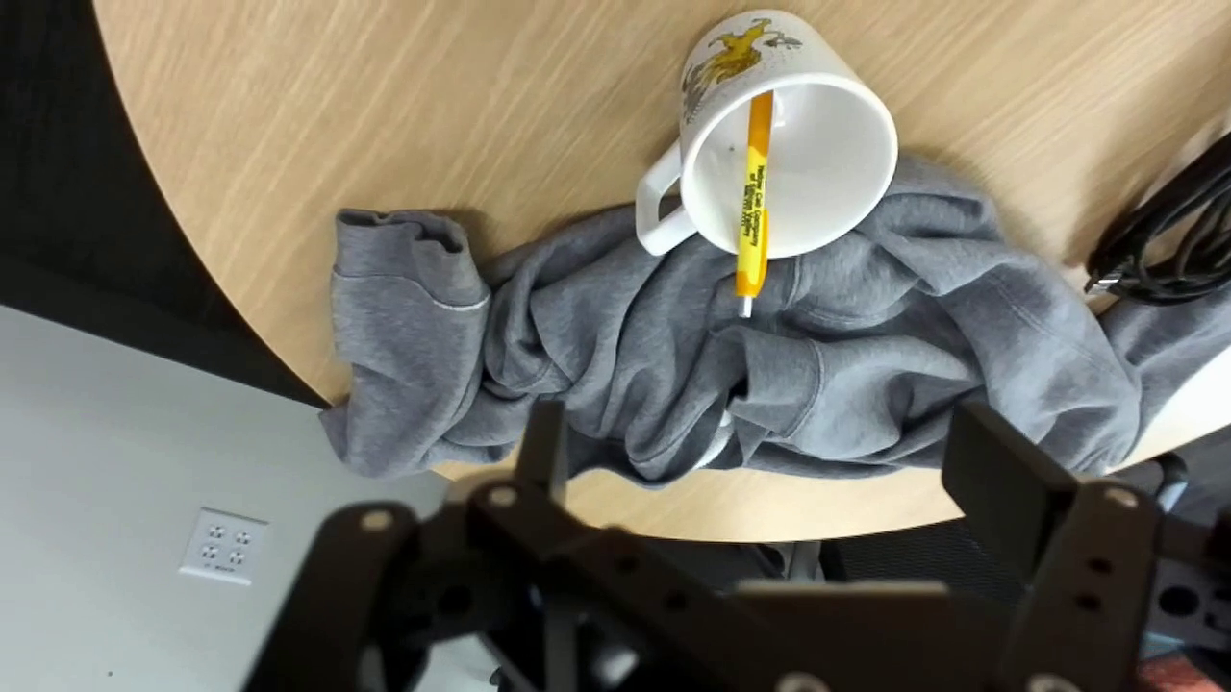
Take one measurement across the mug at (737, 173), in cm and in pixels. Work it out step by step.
Physical span ≈ 11.6 cm
Edges: (655, 256), (845, 65)
Apparent span = sqrt((845 - 655)^2 + (256 - 65)^2) = 269 px
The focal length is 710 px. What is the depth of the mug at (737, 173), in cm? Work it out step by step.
Depth = focal length * physical span / apparent span = 710 * 11.6 / 269 = 30.6 cm
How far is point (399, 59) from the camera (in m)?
0.346
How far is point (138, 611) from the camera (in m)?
1.170
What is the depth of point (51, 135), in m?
1.189
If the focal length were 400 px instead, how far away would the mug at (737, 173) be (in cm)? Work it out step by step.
Depth = focal length * physical span / apparent span = 400 * 11.6 / 269 = 17.2 cm
